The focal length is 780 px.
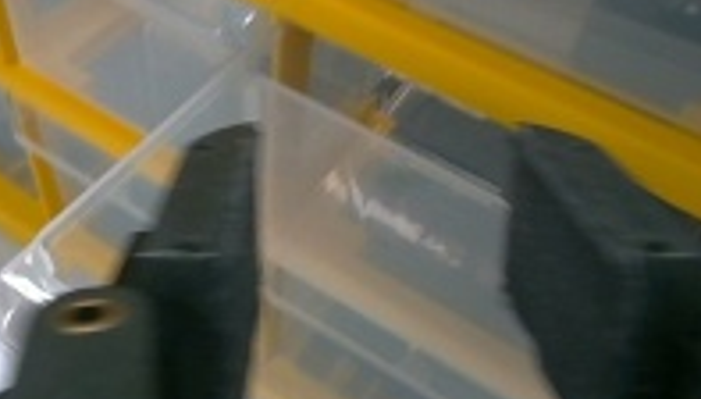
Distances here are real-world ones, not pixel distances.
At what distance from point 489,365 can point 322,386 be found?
0.117 meters

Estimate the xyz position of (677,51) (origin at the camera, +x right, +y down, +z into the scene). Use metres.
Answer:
(0.060, -0.027, 0.142)

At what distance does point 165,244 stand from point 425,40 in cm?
10.1

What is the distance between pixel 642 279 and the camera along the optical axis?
77 millimetres

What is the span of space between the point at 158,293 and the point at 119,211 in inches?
3.12

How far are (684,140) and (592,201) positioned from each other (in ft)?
0.244

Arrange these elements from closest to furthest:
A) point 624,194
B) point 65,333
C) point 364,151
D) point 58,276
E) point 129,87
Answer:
point 65,333 → point 624,194 → point 58,276 → point 364,151 → point 129,87

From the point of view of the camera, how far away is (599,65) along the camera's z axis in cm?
15.3

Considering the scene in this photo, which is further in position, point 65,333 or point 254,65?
point 254,65

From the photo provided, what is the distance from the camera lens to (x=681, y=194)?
0.501ft

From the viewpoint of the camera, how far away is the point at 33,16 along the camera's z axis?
0.832 feet

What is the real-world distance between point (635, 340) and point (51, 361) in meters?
0.055

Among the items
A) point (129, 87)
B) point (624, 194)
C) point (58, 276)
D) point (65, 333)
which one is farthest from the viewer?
point (129, 87)

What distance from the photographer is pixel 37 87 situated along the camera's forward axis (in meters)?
0.275

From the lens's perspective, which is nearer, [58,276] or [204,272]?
[204,272]

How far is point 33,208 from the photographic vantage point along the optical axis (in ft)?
1.174

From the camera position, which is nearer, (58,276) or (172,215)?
(172,215)

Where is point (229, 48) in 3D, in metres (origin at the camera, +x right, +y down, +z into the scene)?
(-0.031, -0.039, 0.194)

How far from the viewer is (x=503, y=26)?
0.158 m

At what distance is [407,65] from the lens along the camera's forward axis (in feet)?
0.554

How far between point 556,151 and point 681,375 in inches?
1.30

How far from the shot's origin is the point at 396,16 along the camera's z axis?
0.167 meters

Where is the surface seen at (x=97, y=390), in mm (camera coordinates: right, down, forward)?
(-20, 15, 61)
